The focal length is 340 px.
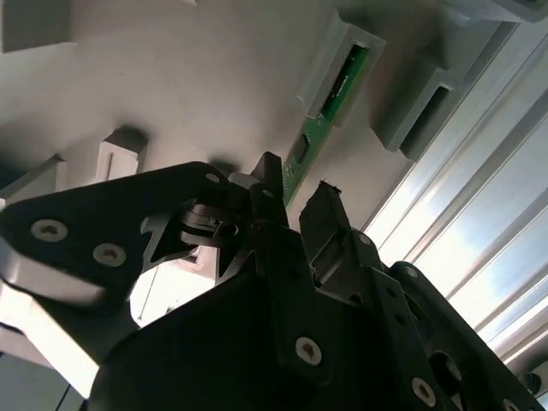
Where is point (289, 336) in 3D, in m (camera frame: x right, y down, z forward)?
(0.003, 0.026, 0.065)

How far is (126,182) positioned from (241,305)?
1.84 inches

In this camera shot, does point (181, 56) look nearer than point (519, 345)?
Yes

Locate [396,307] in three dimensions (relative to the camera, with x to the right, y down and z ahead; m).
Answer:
(0.032, 0.027, 0.087)

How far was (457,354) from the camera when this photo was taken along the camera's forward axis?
0.304 feet

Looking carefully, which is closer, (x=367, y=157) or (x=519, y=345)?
(x=367, y=157)

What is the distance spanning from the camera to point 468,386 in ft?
0.278

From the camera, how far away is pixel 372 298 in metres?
0.088

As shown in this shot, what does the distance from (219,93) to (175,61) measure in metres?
0.022

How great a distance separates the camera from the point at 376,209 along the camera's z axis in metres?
0.185

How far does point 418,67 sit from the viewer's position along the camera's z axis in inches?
5.57

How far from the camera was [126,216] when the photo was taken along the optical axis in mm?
82

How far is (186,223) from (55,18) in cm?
9.7

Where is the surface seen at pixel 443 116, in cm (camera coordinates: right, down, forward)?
(6.7, -3.4, 13.2)

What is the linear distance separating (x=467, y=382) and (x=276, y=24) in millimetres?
138

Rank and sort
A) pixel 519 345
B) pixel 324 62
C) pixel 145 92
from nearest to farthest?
pixel 324 62
pixel 145 92
pixel 519 345

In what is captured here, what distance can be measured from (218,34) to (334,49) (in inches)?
1.93

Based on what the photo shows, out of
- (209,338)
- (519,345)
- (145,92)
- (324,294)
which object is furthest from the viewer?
(519,345)

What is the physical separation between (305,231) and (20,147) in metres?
0.149

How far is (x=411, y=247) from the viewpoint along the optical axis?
0.659ft

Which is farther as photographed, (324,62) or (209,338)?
(324,62)

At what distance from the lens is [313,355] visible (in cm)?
6.4

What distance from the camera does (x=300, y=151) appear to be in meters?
0.150
